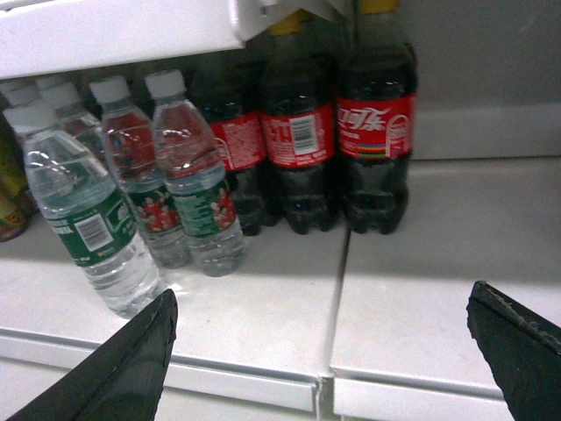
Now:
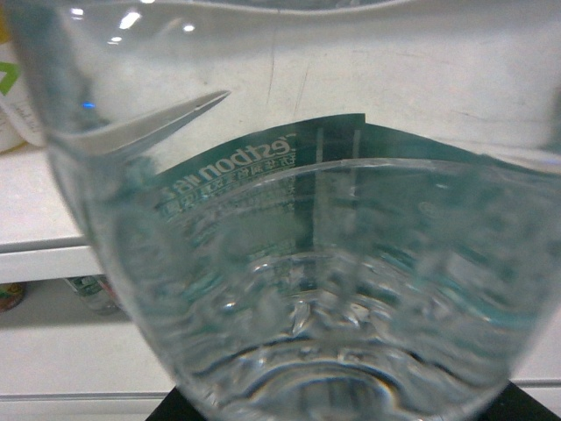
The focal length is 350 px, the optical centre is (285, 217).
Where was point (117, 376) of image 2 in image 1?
[73, 318]
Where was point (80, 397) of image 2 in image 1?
[24, 337]
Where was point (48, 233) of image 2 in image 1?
out of view
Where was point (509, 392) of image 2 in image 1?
on the gripper
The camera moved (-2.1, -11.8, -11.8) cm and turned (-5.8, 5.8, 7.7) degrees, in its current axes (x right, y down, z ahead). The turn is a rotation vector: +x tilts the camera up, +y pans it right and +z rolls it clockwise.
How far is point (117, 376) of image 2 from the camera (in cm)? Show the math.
In image 1: (73, 318)
Lens distortion: small
Corrected for the turn = (73, 318) rotated by (5.8, -5.8, -7.7) degrees = (43, 317)
Disparity in x = 43 - 117 = -74 px
Pixels from centre = 43 - 285 = -242 px
Depth = (focal length * move right - pixels from centre * move ahead) / disparity = (350 * (-2.1) - (-242) * (-11.8)) / (-74) = (-735 - 2855.6) / (-74) = -3590.6 / (-74) = 48.5 cm
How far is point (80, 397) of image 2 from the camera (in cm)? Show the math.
In image 1: (24, 337)
Lens distortion: small
Corrected for the turn = (24, 337) rotated by (5.8, -5.8, -7.7) degrees = (-7, 344)
Disparity in x = -7 - 80 = -87 px
Pixels from centre = -7 - 285 = -292 px
Depth = (focal length * move right - pixels from centre * move ahead) / disparity = (350 * (-2.1) - (-292) * (-11.8)) / (-87) = (-735 - 3445.6) / (-87) = -4180.6 / (-87) = 48.1 cm
